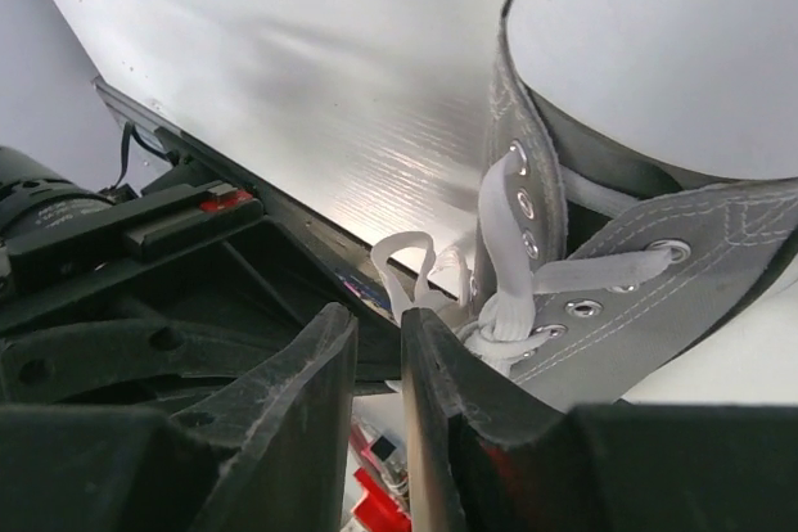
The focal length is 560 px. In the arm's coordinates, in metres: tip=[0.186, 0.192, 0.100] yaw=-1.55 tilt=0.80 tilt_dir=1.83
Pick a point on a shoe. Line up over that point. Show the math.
Shoe: pixel (715, 85)
Going straight down, the gripper lands at: (570, 130)
Gap right in the image ≈ 0.033 m
Gap up in the image ≈ 0.070 m
Image right, in the arm's axes = (cos(yaw), sin(yaw)) = (cos(-1.55), sin(-1.55)) = (0.021, -1.000)
Image up, in the arm's axes = (-sin(yaw), cos(yaw)) = (1.000, 0.021)
Move = gap right × image right + gap up × image up = 0.033 × (0.021, -1.000) + 0.070 × (1.000, 0.021) = (0.071, -0.032) m
Goal = tip + move = (0.186, 0.192) + (0.071, -0.032) = (0.257, 0.160) m
Distance to move = √(0.071² + (-0.032)²) = 0.078 m
Lined up before moving (within 0.02 m)? 0.078 ≥ 0.02, so no
